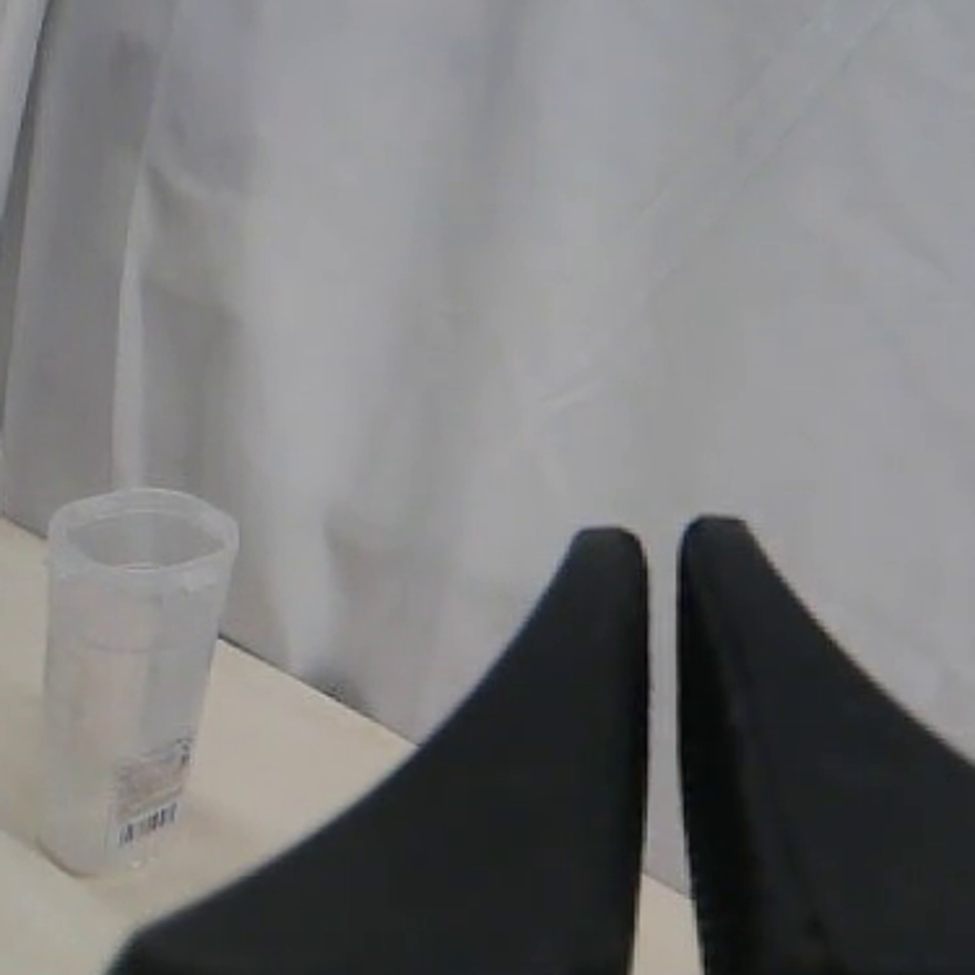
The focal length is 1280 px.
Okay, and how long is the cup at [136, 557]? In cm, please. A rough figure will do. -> around 18 centimeters
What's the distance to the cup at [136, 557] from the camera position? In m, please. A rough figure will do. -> around 0.64 meters
